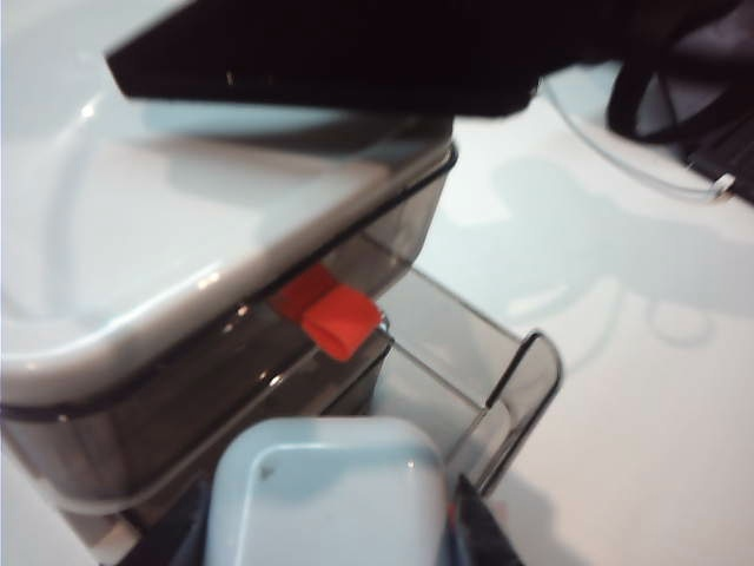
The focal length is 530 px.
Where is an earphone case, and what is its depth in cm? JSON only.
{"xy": [326, 494], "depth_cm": 8.8}
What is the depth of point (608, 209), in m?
0.407
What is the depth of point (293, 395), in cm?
18.8
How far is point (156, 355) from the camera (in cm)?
8.9
